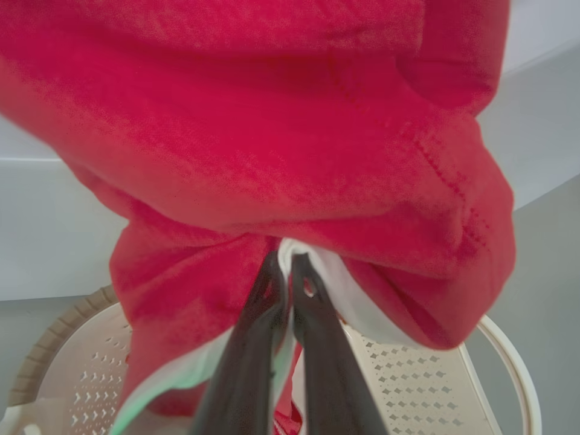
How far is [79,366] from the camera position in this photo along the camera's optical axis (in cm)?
19.6

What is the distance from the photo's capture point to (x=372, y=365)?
0.317m

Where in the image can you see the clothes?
(294, 120)

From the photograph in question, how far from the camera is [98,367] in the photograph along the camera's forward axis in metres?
0.209

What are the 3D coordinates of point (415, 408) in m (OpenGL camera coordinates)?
(0.112, -0.172, -0.267)

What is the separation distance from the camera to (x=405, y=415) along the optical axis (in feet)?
0.911

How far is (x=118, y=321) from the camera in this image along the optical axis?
0.687ft

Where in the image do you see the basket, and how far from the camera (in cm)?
[414, 374], 26.9 cm

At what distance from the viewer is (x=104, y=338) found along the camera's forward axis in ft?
0.677

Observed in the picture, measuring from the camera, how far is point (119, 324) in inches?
8.30

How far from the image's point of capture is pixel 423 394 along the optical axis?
261 millimetres
